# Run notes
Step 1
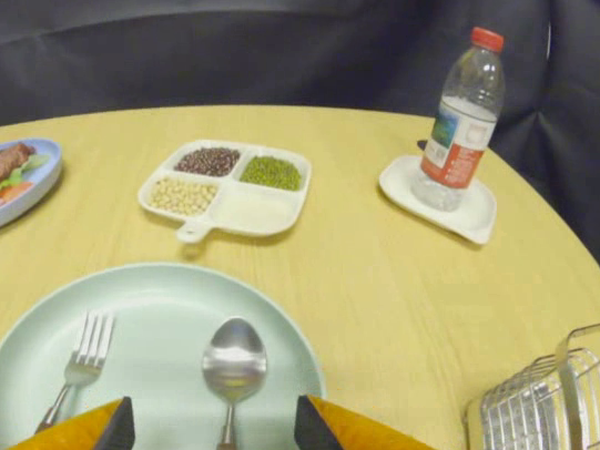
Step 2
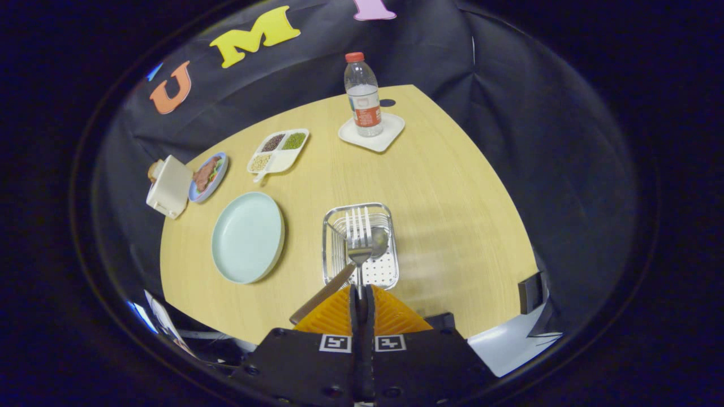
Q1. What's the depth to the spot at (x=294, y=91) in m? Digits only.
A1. 0.573

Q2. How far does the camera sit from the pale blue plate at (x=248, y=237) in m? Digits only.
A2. 0.311

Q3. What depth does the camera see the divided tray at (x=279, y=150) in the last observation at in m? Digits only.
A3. 0.409

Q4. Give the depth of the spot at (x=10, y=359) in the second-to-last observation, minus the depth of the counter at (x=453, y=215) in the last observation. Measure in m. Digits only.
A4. -0.122

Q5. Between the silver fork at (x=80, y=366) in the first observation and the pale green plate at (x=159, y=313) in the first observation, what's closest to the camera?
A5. silver fork

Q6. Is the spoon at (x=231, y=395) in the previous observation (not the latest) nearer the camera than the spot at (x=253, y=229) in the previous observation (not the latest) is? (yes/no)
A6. yes

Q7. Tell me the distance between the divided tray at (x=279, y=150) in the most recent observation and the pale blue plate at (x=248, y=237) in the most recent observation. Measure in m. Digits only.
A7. 0.258

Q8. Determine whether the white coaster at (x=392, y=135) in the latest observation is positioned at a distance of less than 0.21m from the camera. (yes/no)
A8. no

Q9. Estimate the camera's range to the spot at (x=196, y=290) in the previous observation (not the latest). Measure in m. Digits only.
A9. 0.239

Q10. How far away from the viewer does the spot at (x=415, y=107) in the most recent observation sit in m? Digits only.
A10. 0.431

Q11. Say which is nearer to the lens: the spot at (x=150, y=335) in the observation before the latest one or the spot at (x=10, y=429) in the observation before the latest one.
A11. spot at (x=10, y=429) in the observation before the latest one

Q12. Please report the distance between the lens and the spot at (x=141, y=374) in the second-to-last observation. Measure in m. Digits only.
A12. 0.189

